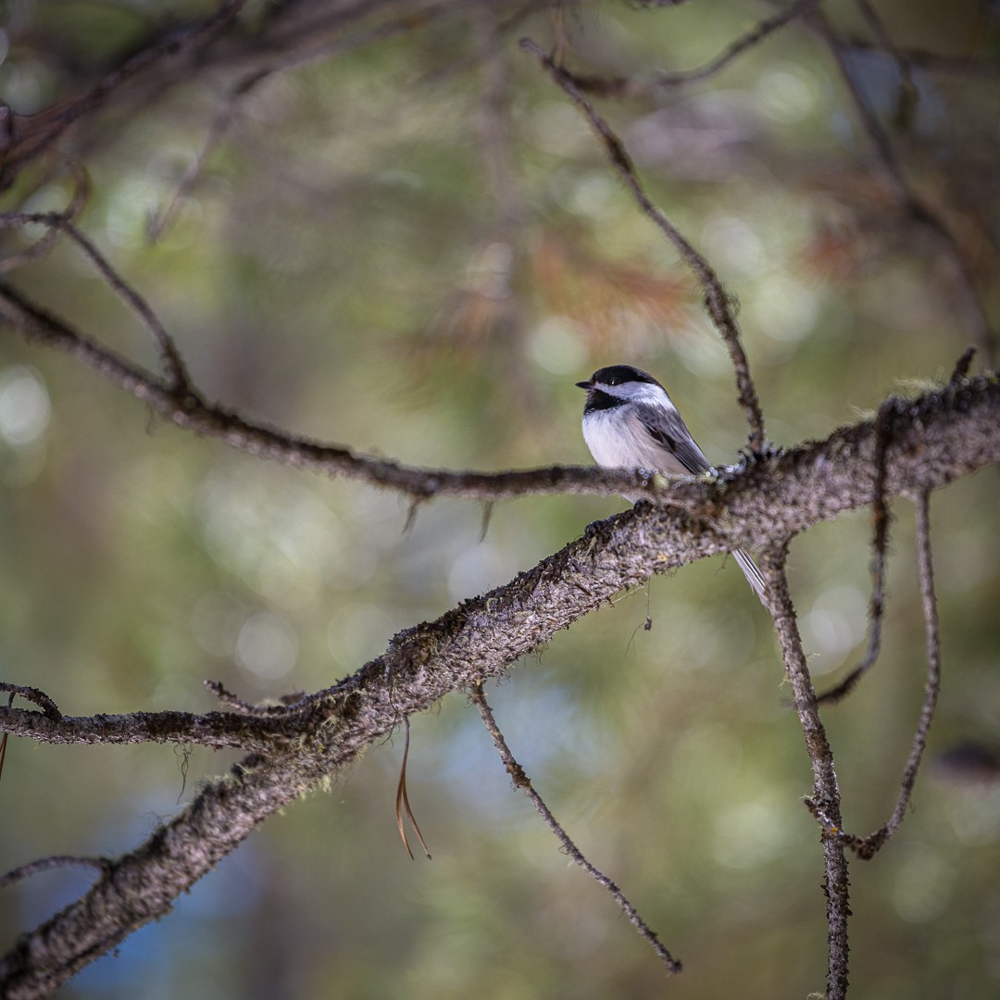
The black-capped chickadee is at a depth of 73 centimeters.
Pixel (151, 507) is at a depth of 93 centimeters.
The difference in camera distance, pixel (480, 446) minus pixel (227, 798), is 33 centimeters.
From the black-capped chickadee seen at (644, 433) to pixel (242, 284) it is 33 centimeters.
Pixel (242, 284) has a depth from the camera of 92 centimeters.
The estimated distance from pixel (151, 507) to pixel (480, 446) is 23 centimeters.
